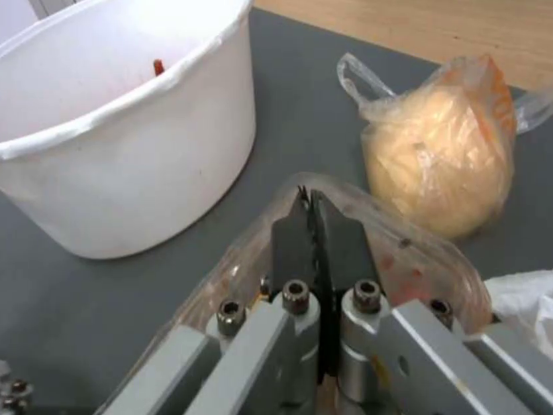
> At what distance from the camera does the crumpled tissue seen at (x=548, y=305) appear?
Roughly 12.7 cm from the viewpoint.
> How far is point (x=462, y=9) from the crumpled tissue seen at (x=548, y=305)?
~32.0 cm
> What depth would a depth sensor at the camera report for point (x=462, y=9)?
Its depth is about 35.7 cm.
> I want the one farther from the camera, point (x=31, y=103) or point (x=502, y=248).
Point (x=31, y=103) is further away.
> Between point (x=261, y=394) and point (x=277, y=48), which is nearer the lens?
Point (x=261, y=394), I think.
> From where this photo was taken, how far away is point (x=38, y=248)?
26.1 cm or so.
